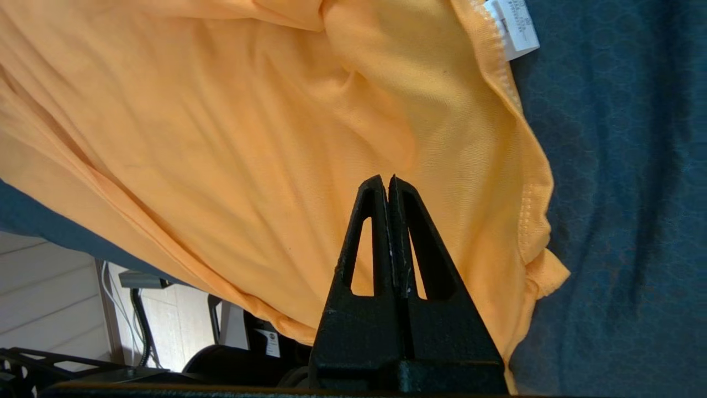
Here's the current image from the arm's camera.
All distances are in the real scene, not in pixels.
### Work out how far point x=37, y=85 is from point x=306, y=137.
10.2 in

### Depth to point x=660, y=192, please.
5.5 in

### Point x=91, y=278 or point x=91, y=162: which one is nearer the camera?
point x=91, y=162

### I'm wondering how far point x=364, y=124 is from point x=91, y=162.
9.8 in

### How much distance separates the camera from point x=37, y=85?
11.6 in

